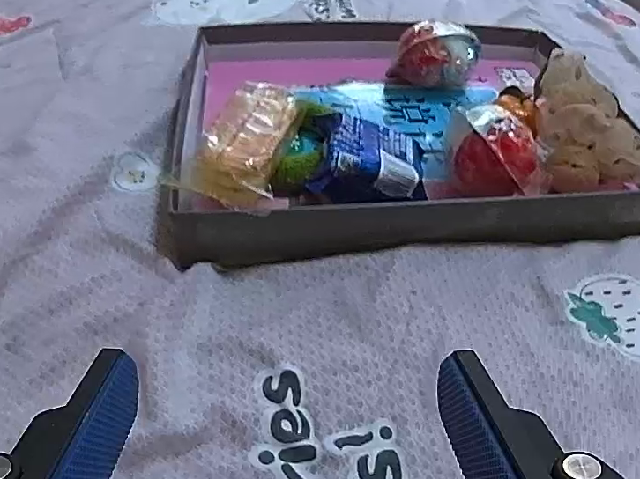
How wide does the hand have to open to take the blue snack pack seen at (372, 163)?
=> 5.4 cm.
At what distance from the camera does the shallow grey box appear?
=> 25.7 cm.
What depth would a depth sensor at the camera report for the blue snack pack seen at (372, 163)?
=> 26.9 cm.
